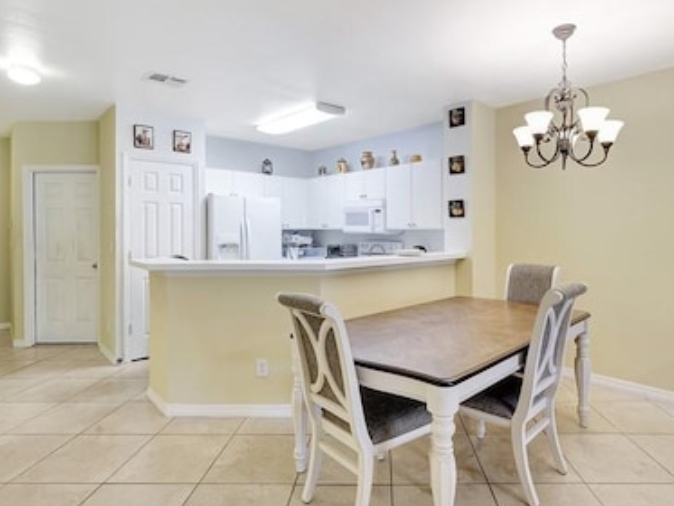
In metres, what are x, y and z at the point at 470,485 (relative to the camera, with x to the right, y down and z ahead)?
(0.68, 1.13, 2.08)

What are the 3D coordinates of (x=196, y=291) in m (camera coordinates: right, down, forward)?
(-0.92, 0.24, 2.96)

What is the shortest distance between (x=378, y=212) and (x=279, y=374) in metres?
2.26

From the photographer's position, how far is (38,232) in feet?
15.9

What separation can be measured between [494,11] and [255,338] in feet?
8.11

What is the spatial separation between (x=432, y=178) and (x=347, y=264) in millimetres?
1716

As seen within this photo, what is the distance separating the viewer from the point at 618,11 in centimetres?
196

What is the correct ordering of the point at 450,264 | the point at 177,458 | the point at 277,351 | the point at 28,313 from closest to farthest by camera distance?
1. the point at 177,458
2. the point at 277,351
3. the point at 450,264
4. the point at 28,313

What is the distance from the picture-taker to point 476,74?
2929mm

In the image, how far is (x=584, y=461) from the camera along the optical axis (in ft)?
7.23

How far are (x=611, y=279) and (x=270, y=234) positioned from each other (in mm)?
3455

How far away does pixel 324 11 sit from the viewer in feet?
7.01

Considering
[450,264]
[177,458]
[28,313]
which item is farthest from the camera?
[28,313]

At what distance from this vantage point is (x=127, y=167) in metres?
4.09

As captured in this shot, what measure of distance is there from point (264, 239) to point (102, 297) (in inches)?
68.0

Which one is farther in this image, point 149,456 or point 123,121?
point 123,121

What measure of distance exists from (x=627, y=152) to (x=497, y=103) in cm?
119

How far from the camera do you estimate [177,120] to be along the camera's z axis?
171 inches

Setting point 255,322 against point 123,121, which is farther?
point 123,121

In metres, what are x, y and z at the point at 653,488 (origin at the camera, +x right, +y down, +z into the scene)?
(1.54, 1.13, 1.94)

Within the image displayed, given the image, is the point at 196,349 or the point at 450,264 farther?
the point at 450,264

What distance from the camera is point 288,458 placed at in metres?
2.43

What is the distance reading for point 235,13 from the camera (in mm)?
2219
